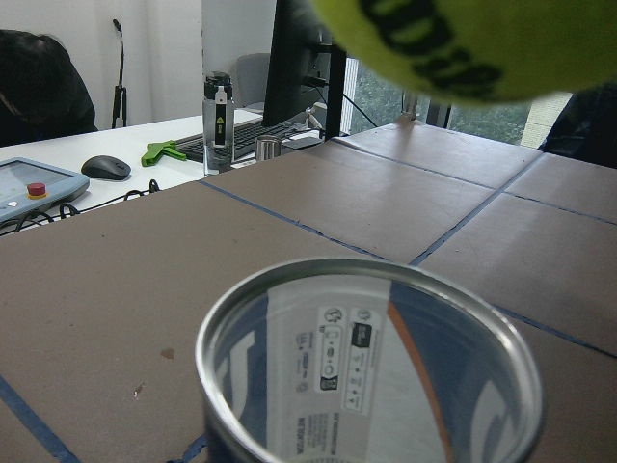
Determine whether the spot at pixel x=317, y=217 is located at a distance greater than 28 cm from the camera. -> yes
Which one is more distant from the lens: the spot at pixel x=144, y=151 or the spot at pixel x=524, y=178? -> the spot at pixel x=144, y=151
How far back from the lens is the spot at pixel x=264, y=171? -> 83.2 cm
